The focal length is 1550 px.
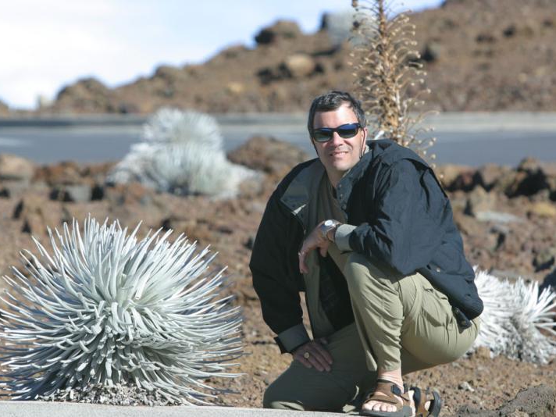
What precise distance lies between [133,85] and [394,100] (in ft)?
197

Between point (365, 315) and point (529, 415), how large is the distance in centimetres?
82

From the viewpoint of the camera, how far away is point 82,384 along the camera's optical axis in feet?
18.6

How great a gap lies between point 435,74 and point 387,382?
47.8 meters

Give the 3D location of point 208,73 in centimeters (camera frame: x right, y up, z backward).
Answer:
(-296, 571, -6579)

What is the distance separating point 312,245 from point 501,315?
2582mm

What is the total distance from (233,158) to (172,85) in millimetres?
47367

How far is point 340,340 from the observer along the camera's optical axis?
594 centimetres

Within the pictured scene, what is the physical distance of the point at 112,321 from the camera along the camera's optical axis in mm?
5566

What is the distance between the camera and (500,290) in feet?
26.0

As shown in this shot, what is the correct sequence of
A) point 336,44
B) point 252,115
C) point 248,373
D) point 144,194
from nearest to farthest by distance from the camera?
1. point 248,373
2. point 144,194
3. point 252,115
4. point 336,44

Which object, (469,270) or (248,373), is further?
(248,373)

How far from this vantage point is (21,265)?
10.7 m

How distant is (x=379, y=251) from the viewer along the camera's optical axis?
5200 mm

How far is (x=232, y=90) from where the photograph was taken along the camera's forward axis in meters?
59.5

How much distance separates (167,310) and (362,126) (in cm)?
100

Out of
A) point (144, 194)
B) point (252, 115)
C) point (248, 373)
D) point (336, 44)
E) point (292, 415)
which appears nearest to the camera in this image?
point (292, 415)

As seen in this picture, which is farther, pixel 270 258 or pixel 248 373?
pixel 248 373

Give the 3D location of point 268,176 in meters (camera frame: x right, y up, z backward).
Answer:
(-0.11, 0.35, -17.39)

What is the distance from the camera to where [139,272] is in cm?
566

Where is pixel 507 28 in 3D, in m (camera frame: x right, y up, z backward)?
(8.80, 6.89, -59.41)

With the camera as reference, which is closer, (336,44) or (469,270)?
(469,270)

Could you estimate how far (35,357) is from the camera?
5.86m
